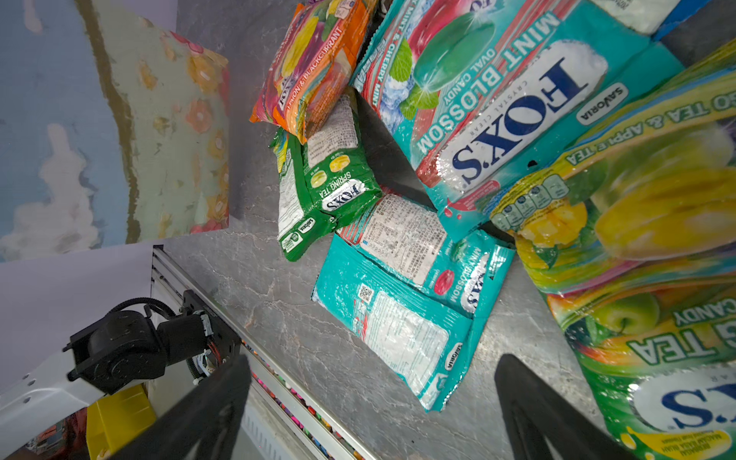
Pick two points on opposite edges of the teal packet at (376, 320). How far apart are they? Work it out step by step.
True size ≈ 14.2 cm
Edge pixels: (313, 293), (470, 362)
Apparent size = √((470 - 313)² + (362 - 293)²) = 171 px
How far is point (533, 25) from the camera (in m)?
0.145
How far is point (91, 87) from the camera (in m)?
0.217
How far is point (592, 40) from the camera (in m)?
0.135
